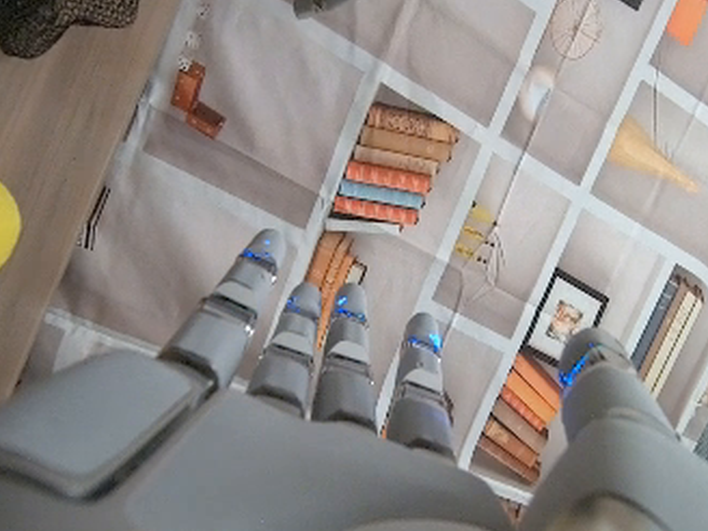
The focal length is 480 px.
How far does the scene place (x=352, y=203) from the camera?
0.567 m

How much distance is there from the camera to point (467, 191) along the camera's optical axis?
1.919ft

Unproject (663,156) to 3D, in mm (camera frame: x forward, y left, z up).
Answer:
(617, -402, 129)

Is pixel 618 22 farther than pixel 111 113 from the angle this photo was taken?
Yes

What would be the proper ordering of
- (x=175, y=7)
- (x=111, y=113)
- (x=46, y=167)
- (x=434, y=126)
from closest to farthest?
1. (x=46, y=167)
2. (x=111, y=113)
3. (x=175, y=7)
4. (x=434, y=126)

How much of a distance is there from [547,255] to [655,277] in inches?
6.57

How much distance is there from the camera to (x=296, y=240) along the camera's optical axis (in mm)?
562

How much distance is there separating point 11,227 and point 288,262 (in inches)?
12.32

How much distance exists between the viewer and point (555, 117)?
1.939 ft

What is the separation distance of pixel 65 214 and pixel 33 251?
0.047 m

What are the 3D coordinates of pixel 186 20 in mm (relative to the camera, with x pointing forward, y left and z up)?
(524, 169, 229)

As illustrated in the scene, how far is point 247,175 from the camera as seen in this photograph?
0.547 m

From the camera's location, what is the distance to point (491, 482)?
2.102ft

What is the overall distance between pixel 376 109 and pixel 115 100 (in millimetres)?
262

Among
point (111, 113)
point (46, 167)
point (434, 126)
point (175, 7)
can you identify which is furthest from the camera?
point (434, 126)

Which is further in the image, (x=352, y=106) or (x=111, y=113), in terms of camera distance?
(x=352, y=106)

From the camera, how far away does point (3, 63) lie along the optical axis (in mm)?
300

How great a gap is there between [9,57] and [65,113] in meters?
0.091

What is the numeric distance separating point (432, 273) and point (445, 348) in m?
0.093

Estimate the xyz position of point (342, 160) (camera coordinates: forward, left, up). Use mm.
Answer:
(561, 12, 108)

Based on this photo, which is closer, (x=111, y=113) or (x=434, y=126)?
(x=111, y=113)

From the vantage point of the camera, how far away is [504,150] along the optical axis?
1.923 ft

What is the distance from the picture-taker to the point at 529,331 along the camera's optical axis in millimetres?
620
